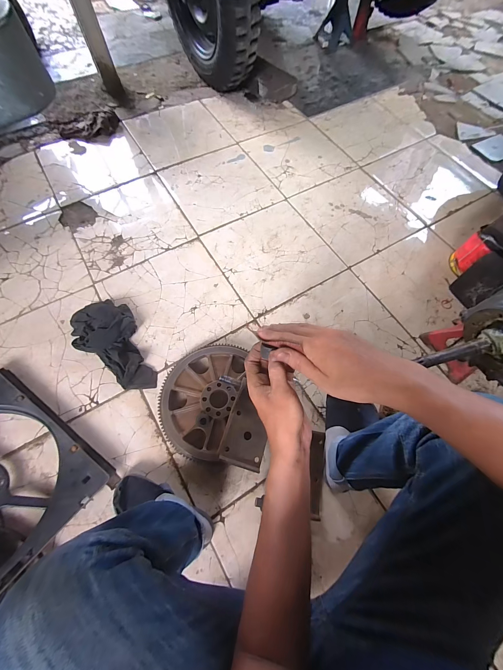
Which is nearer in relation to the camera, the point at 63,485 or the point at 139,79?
the point at 63,485

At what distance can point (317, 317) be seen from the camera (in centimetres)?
86.5

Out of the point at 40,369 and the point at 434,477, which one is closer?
the point at 434,477

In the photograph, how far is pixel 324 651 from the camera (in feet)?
1.039

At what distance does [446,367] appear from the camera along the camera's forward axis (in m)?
0.814

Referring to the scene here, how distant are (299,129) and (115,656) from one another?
166.8 centimetres

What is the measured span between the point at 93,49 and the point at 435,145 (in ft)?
5.211

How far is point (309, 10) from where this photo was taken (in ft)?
5.682

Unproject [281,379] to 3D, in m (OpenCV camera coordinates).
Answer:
(0.034, 0.051, 0.297)

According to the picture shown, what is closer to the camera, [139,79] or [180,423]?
[180,423]

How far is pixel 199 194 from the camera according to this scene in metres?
1.057

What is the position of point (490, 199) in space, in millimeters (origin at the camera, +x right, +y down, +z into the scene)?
(1007, -570, 1097)

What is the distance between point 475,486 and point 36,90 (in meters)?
0.827

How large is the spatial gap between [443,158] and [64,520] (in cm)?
187.9

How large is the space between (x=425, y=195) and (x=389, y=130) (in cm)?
42.1

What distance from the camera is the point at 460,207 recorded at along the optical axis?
108.8 centimetres

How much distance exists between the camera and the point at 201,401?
699 millimetres

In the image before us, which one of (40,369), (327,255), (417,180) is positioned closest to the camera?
(40,369)

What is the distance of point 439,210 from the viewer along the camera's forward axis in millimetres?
1086

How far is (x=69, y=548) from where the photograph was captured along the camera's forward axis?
0.257 metres

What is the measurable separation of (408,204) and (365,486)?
43.81 inches

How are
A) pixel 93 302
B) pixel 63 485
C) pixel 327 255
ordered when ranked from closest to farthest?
pixel 63 485 < pixel 93 302 < pixel 327 255

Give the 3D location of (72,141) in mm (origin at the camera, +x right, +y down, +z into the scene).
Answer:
(-796, -861, 1153)
